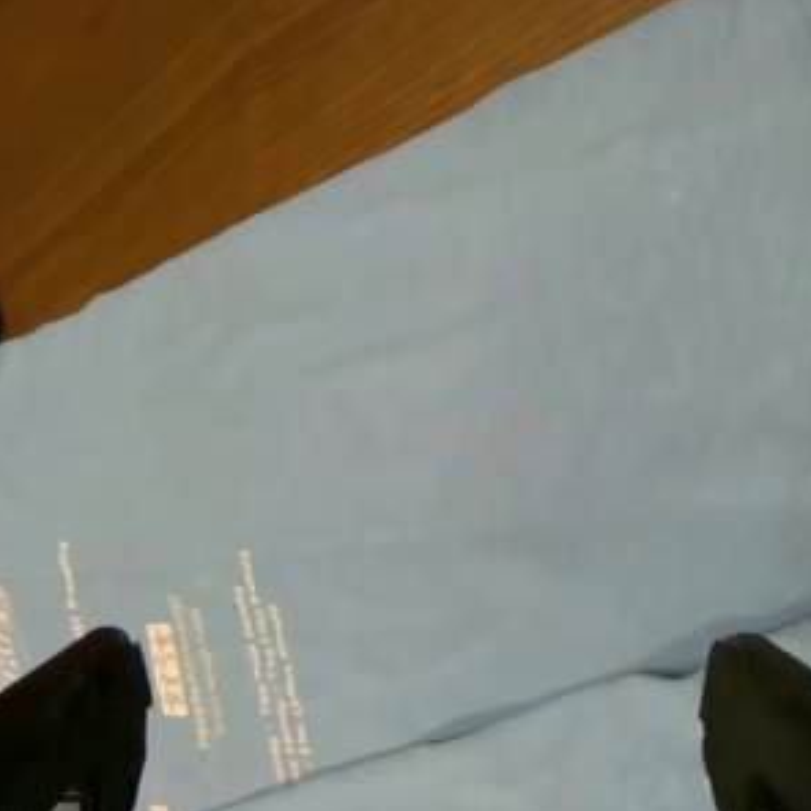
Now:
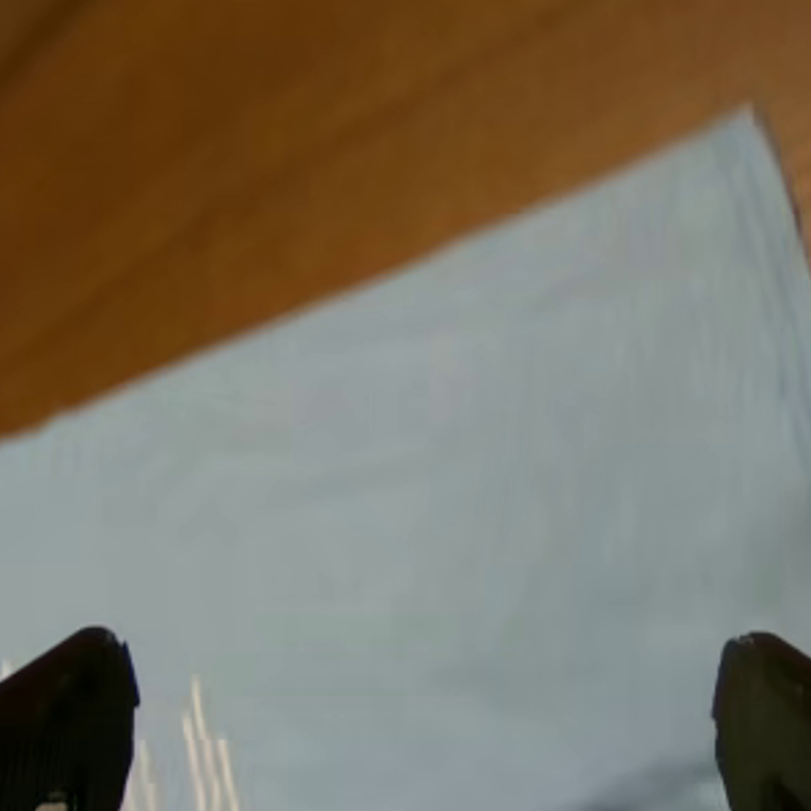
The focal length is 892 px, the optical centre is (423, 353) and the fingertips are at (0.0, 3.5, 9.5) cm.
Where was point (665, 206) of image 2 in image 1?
[726, 29]
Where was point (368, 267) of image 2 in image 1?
[404, 121]
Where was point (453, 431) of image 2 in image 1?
[495, 290]
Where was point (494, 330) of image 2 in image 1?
[537, 180]
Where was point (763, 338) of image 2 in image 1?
out of view
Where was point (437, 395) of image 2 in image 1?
[478, 253]
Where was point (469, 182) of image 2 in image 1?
[511, 21]
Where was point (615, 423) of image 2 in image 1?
[670, 273]
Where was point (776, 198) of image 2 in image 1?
out of view
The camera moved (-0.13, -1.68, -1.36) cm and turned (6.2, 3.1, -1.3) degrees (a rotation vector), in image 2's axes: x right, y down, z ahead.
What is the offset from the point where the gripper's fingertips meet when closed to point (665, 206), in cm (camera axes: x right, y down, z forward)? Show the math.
In image 1: (726, 29)
Lens distortion: small
Without the rotation = (726, 29) rotated by (-6.2, -3.1, 1.3) degrees = (670, 145)
Disparity in y = 145 - 206 = -61 px
Pixels from centre = 145 - 353 = -208 px
Depth = (focal length * move down - pixels from centre * move ahead) / disparity = (892 * (-1.68) - (-208) * (-1.36)) / (-61) = (-1498.56 - 282.88) / (-61) = -1781.44 / (-61) = 29.2 cm
Right of the camera = (x - centre x) * depth / focal length = (665 - 423) * 29.2 / 892 = 7.9 cm
Down from the camera = (y - centre y) * depth / focal length = (206 - 353) * 29.2 / 892 = -4.8 cm
From the fingertips = (right, down, depth) - fingertips = (7.9, -4.8, 29.2) - (0.0, 3.5, 9.5) = (7.9, -8.3, 19.7) cm
If I closed now, would that point be between the fingertips? no
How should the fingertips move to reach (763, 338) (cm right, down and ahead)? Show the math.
In image 1: out of view, so can't triangulate
Depth ~ 26.5 cm
Right of the camera = (x - centre x) * depth / focal length = (763 - 423) * 26.5 / 892 = 10.1 cm
Down from the camera = (y - centre y) * depth / focal length = (338 - 353) * 26.5 / 892 = -0.4 cm
From the fingertips = (right, down, depth) - fingertips = (10.1, -0.4, 26.5) - (0.0, 3.5, 9.5) = (10.1, -3.9, 17.0) cm
If I closed now, would that point be between the fingertips? no
